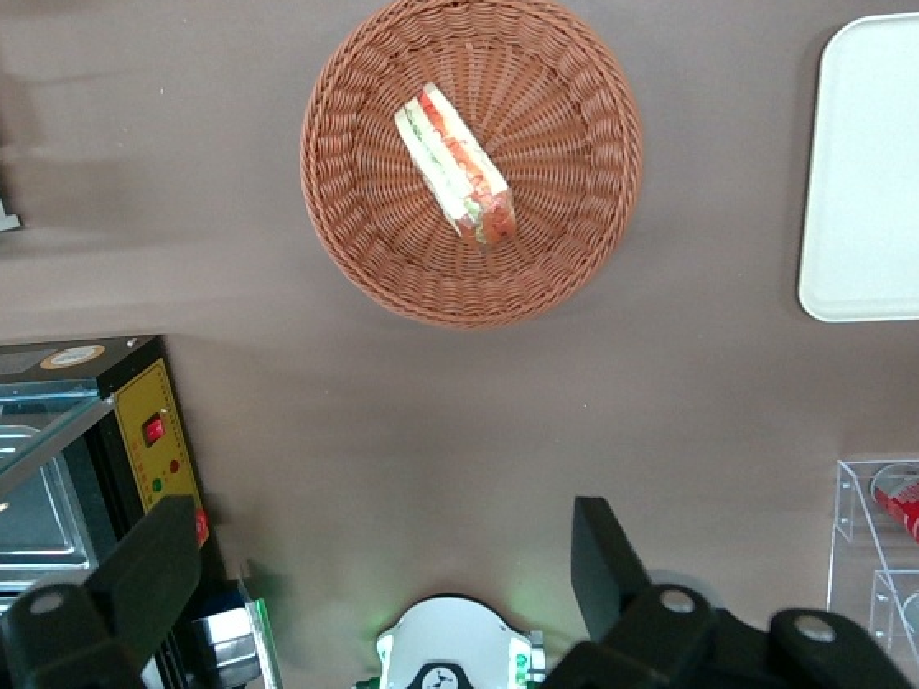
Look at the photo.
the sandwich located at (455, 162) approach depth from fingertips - 375 millimetres
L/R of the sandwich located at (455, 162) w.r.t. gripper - right
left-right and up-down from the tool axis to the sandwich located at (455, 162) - 29 millimetres right, 105 millimetres up
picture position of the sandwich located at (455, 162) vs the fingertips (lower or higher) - higher
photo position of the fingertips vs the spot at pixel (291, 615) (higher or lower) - higher
